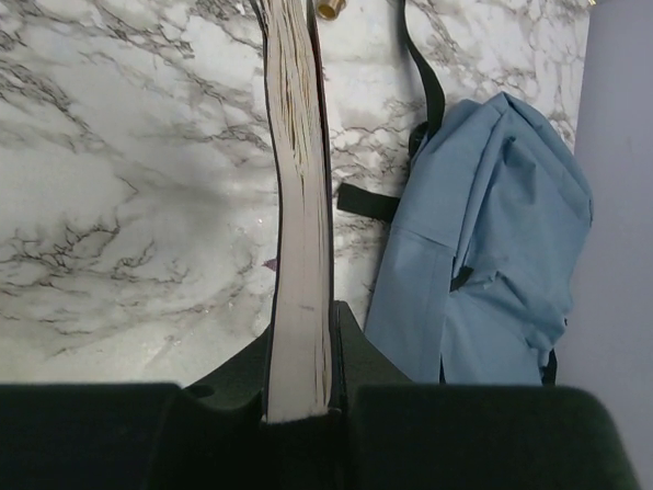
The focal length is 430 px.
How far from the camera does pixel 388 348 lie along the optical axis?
1.295 ft

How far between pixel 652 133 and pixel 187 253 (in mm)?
751

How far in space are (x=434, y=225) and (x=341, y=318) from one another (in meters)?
0.304

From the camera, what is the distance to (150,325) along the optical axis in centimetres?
29.9

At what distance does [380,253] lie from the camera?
0.443 metres

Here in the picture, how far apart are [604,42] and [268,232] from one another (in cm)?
75.0

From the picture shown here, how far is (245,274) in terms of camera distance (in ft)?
1.131

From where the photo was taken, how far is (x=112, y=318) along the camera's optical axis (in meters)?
0.283

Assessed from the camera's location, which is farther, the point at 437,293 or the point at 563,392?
the point at 437,293

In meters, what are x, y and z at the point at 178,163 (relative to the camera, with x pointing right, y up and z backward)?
(-0.104, 0.057, -0.304)

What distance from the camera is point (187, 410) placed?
3.7 cm

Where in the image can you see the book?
[299,206]

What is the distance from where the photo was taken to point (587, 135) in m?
0.750

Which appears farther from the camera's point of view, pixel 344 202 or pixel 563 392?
pixel 344 202

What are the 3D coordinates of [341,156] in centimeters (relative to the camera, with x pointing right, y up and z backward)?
(1.4, 8.2, -39.8)

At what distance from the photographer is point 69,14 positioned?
0.257 m

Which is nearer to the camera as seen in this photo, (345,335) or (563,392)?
(563,392)

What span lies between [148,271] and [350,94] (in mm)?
237
